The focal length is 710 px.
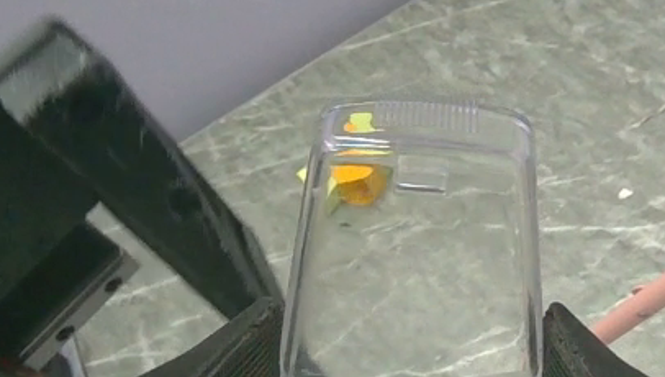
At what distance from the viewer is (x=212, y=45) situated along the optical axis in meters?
0.724

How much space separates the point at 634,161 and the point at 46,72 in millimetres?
478

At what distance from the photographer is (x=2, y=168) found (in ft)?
0.563

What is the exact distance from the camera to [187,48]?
0.718 meters

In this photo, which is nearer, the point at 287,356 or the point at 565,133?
the point at 287,356

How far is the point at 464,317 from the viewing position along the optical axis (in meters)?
0.143

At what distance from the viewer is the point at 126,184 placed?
17.2 centimetres

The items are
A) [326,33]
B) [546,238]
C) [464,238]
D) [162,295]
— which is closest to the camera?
[464,238]

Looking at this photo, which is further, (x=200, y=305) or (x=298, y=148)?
(x=298, y=148)

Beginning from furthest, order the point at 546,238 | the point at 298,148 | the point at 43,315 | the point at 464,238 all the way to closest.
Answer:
the point at 298,148, the point at 546,238, the point at 43,315, the point at 464,238

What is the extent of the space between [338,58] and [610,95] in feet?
0.905

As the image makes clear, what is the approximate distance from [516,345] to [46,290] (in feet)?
0.472

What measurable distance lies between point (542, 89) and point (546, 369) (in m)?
0.519

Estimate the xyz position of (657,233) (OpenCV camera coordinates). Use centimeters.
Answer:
(23.8, 3.3, 49.1)

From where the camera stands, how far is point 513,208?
0.131 m

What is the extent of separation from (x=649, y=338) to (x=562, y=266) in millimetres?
83

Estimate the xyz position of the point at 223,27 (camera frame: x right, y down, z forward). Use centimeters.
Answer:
(-10.2, -15.5, 71.8)

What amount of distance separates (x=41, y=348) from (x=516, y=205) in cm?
16.1

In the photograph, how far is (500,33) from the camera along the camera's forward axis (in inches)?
26.34

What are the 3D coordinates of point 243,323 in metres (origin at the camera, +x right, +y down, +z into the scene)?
(-0.015, 0.024, 0.129)

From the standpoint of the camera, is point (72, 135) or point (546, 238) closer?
point (72, 135)

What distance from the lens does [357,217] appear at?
5.44 inches

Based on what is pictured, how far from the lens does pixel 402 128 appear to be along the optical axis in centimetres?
12.9
